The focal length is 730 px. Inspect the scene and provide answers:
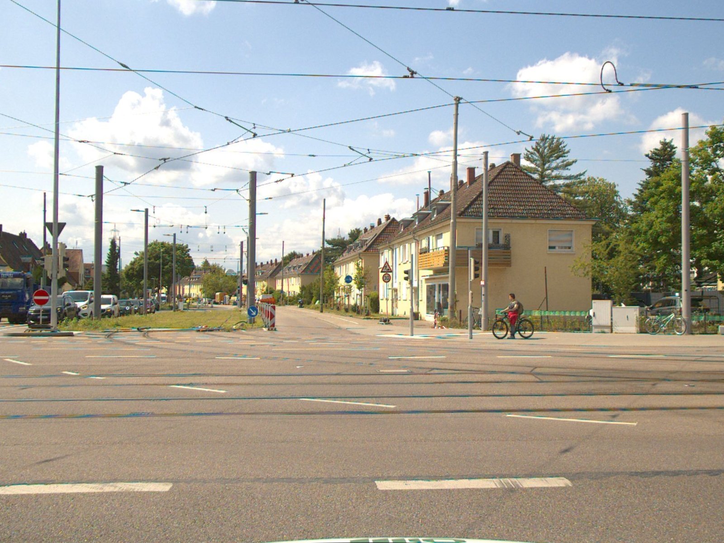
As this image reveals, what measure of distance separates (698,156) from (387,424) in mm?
28069

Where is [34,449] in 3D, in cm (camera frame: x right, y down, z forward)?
(-304, 157, 683)

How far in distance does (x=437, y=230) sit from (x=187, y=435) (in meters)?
43.1

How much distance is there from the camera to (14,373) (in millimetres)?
13635

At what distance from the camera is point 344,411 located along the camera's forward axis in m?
9.21

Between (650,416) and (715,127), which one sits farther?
(715,127)

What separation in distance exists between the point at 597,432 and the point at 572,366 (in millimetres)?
7704

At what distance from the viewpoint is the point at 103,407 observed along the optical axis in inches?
381

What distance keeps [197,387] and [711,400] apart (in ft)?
24.9

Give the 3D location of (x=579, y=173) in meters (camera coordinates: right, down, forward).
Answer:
(23.26, -9.92, 77.74)

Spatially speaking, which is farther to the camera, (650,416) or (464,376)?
(464,376)

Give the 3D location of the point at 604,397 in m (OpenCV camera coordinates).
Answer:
(3.45, 1.71, 10.36)

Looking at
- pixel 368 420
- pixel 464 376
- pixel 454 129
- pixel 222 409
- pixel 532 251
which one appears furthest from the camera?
pixel 532 251

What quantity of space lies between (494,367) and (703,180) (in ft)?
74.5

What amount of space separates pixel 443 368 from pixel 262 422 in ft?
23.0

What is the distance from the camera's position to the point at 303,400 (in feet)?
33.1

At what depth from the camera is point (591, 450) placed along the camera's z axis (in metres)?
6.67

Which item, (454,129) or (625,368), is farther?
(454,129)

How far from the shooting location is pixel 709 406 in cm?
972

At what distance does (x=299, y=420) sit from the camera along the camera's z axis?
8594mm

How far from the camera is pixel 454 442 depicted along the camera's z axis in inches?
280

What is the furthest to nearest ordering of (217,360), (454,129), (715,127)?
1. (454,129)
2. (715,127)
3. (217,360)

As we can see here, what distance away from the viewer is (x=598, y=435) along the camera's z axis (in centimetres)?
762
